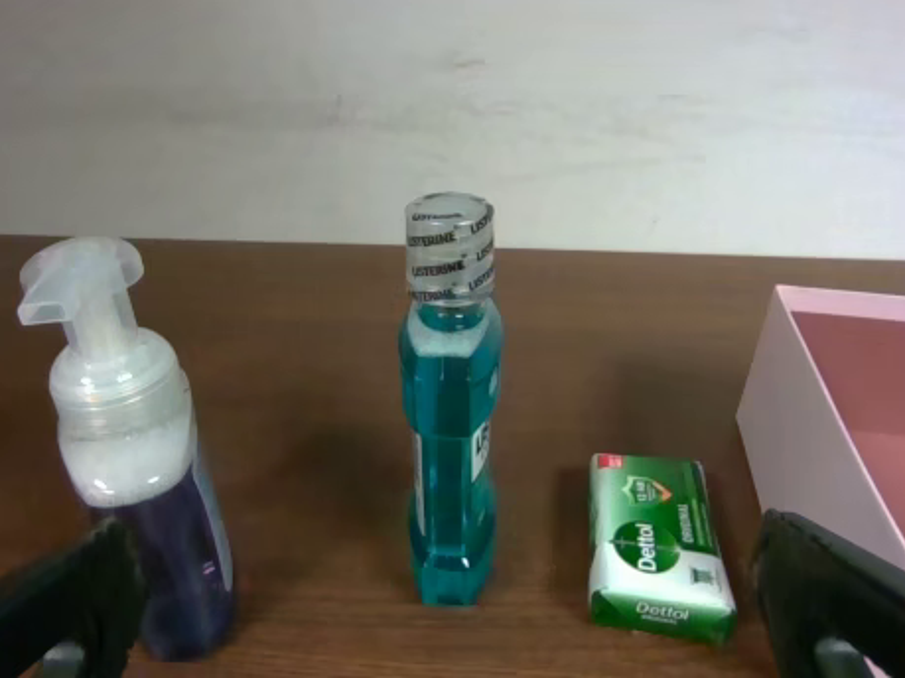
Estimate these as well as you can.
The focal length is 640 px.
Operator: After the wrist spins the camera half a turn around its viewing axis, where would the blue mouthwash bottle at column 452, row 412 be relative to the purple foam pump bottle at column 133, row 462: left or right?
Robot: left
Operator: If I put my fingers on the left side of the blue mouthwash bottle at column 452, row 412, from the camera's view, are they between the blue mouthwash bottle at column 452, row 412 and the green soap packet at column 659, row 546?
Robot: no
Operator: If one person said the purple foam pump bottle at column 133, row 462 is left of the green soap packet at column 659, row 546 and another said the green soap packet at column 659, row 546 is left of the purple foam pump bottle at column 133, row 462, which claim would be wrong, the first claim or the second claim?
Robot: the second claim
